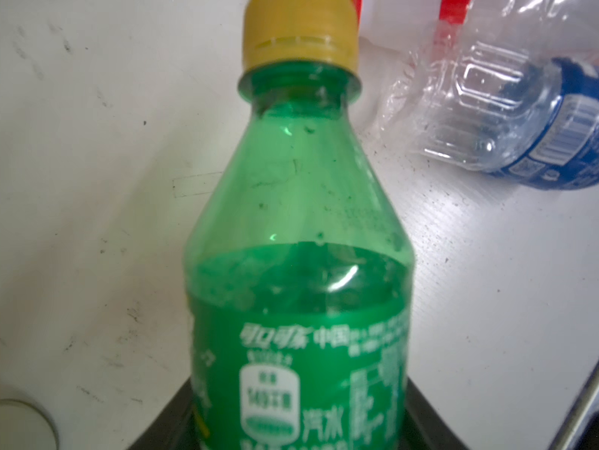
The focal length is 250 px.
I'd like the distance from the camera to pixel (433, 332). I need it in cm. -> Approximately 17.5 cm.
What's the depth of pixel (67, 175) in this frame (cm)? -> I'd estimate 16.4 cm.
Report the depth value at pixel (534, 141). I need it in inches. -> Around 5.0 in.
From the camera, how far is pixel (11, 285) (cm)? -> 16.2 cm.
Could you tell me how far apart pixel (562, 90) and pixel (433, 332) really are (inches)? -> Somewhere around 5.7 in.
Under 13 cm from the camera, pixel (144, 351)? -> no
